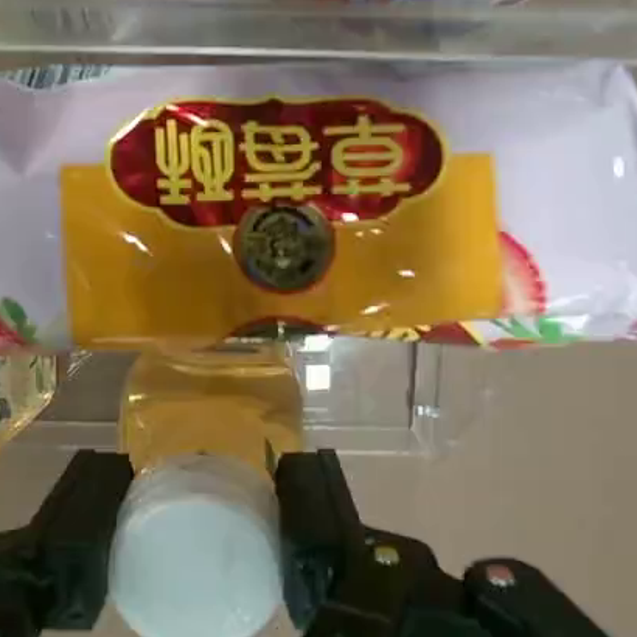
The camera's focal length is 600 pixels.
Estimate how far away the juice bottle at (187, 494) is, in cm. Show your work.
Actual size ≈ 3.0 cm
Edges: (128, 490), (277, 502)
Size in pixels = √((277 - 128)² + (502 - 490)²) = 149 px
Distance = focal length × actual size / size in pixels = 600 × 3.0 / 149 = 12.1 cm
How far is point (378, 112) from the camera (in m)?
0.11
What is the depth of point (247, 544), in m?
0.11
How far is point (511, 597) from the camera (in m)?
0.09
